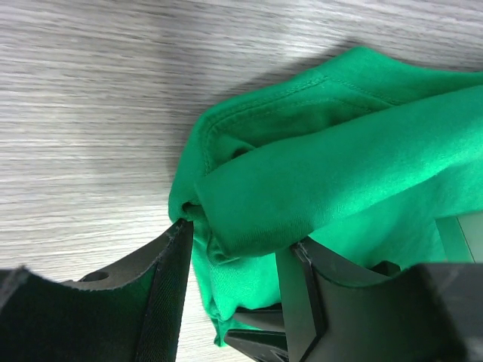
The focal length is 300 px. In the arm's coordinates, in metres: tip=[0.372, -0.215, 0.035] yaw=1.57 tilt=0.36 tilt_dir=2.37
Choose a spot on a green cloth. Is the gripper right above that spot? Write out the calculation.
Green cloth: pixel (356, 151)
Spot straight below the gripper: (226, 195)
Offset right in the picture ≈ 0.044 m
Offset up in the picture ≈ 0.045 m
Picture right, in the arm's axes = (cos(yaw), sin(yaw)) = (cos(1.57), sin(1.57)) = (0.001, 1.000)
Picture up, in the arm's axes = (-sin(yaw), cos(yaw)) = (-1.000, 0.001)
Move = offset right × picture right + offset up × picture up = 0.044 × (0.001, 1.000) + 0.045 × (-1.000, 0.001) = (-0.045, 0.044) m
New position = tip + move = (0.372, -0.215) + (-0.045, 0.044) = (0.327, -0.171) m
Distance to move = √((-0.045)² + 0.044²) = 0.063 m
Lined up (within 0.02 m)? 0.063 ≥ 0.02, so no
